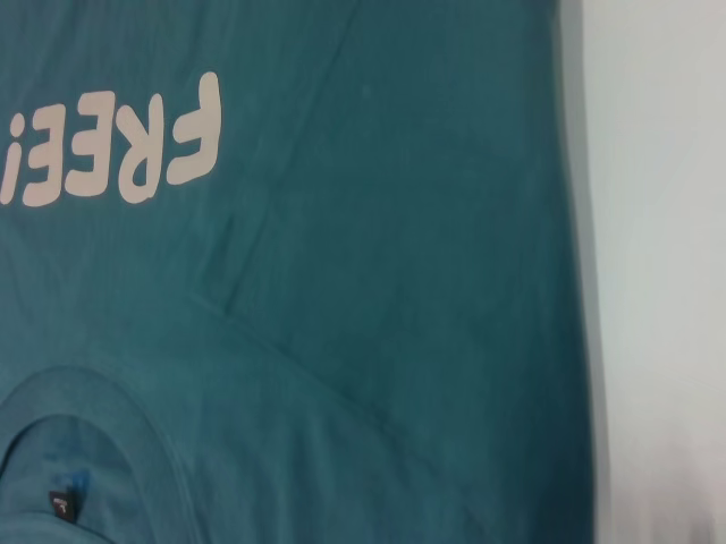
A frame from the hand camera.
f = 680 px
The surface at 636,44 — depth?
0.211 meters

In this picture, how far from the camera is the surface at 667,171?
0.202 meters

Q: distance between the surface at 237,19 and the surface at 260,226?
0.097 meters

